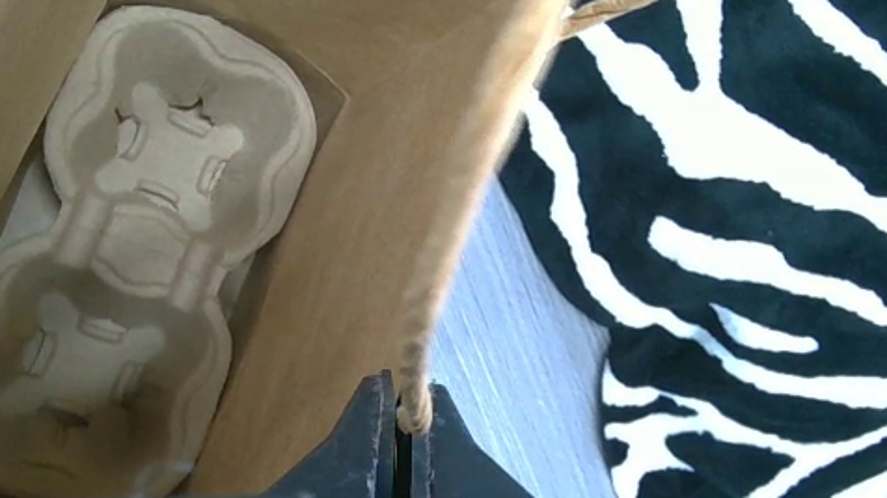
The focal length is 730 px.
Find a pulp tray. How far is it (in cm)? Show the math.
Pixel: (131, 234)
Endpoints: (13, 211), (227, 311)
Size in the image = √((227 − 13)² + (311 − 211)²) = 236 px
Actual size ≈ 8.0 cm
Distance from the camera = focal length × actual size ÷ size in the image = 730 × 8.0 ÷ 236 = 24.7 cm
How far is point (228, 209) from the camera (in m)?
0.267
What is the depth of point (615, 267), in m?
0.462
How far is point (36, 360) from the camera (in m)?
0.246
